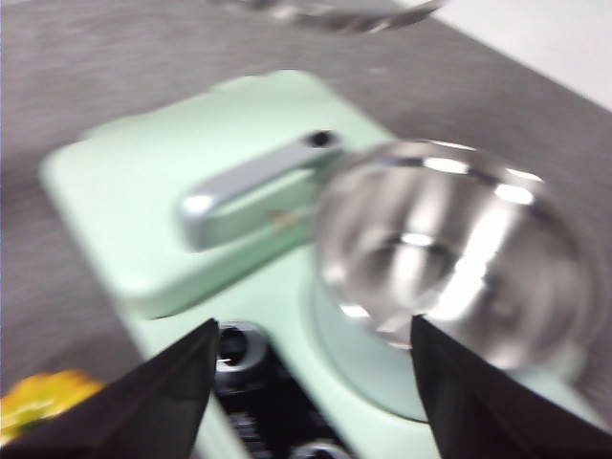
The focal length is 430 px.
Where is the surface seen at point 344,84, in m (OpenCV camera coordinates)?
(0.042, -0.194, 0.584)

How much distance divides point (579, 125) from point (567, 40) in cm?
13.2

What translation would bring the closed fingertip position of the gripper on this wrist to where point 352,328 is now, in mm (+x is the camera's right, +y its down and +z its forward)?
(19, 21, 94)

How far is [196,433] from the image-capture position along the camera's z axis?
106 millimetres

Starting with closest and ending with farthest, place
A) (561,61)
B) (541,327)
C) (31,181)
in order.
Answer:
1. (541,327)
2. (31,181)
3. (561,61)

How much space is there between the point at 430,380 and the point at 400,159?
20.0 centimetres

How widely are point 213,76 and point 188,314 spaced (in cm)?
38.9

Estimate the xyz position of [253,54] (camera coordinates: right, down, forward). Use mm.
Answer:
(-86, -250, 620)

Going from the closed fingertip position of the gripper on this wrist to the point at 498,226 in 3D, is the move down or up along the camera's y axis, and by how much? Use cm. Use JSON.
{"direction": "up", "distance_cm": 3.1}

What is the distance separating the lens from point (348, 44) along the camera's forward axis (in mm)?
654

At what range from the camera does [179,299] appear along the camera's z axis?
11.32 inches

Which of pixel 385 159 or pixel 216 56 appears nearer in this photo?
pixel 385 159

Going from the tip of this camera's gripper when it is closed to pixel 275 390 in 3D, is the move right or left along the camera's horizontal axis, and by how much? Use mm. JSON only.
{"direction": "left", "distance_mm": 24}

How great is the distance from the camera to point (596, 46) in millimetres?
567

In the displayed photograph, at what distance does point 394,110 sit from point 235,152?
0.277m

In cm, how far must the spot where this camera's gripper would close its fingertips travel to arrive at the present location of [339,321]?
10.7

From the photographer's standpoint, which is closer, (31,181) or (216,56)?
(31,181)

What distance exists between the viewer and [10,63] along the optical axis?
571 mm

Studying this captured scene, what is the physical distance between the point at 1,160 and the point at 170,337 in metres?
0.324

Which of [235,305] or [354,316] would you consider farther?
[235,305]

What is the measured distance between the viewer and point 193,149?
0.350 metres

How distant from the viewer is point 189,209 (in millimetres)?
269

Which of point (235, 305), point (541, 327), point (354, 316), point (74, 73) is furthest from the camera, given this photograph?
point (74, 73)

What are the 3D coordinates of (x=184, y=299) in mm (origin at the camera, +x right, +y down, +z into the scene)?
(-87, 48, 291)

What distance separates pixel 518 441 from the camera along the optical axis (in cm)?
6.7

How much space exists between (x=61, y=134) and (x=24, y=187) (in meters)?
0.084

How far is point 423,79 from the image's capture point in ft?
1.975
